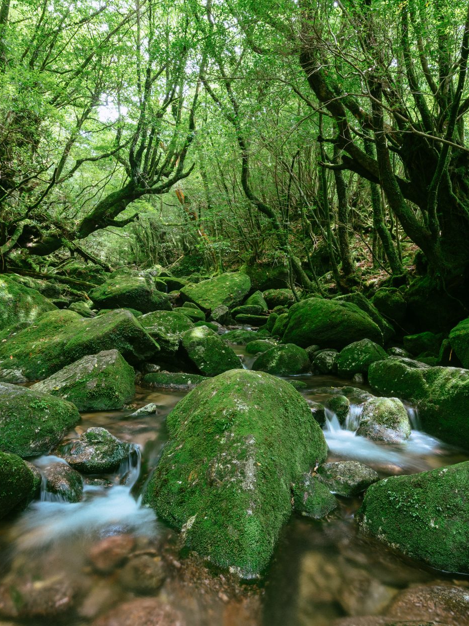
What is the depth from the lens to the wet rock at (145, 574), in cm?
255.5
